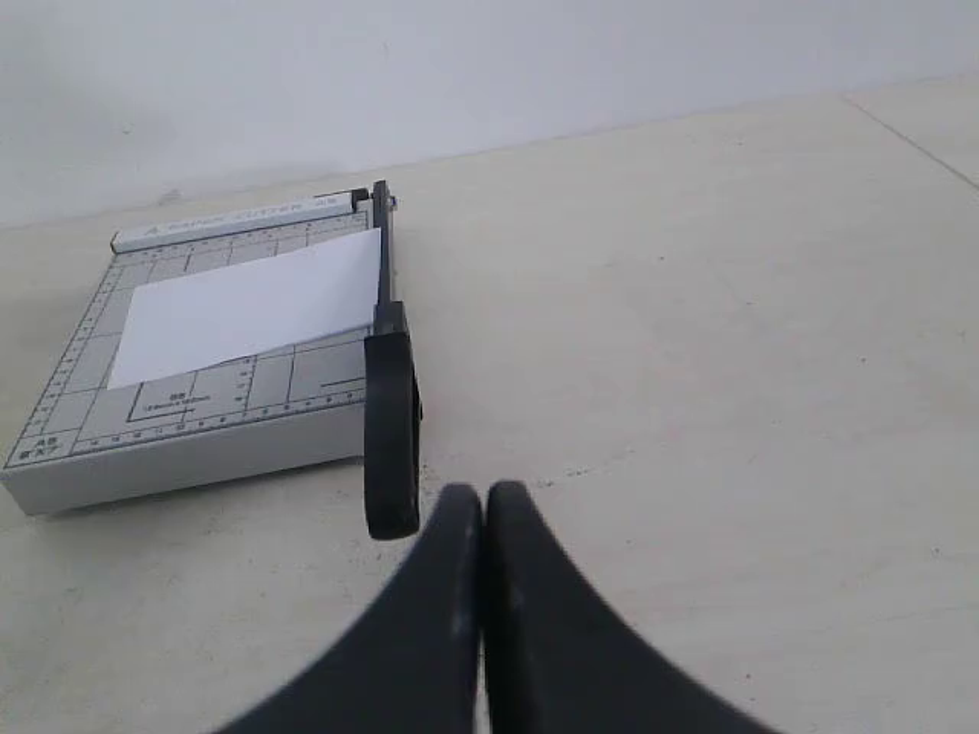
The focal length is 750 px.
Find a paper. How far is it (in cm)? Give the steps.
Position in the image: (245, 305)
Edge pixels: (121, 339), (378, 276)
Apparent size = sqrt((378 - 121)**2 + (339 - 276)**2) = 265 px
Actual size ~ 14.7 cm
Distance = focal length * actual size / apparent size = 750 * 14.7 / 265 = 41.6 cm
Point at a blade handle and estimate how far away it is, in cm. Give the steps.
Position in the image: (390, 431)
Edge pixels: (366, 360), (412, 360)
Apparent size = 412 - 366 = 46 px
Actual size ~ 1.9 cm
Distance = focal length * actual size / apparent size = 750 * 1.9 / 46 = 31.0 cm
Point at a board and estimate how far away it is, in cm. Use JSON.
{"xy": [184, 444], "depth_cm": 35.2}
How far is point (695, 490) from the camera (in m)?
0.33
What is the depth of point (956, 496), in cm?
31.4
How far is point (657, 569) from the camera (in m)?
0.30
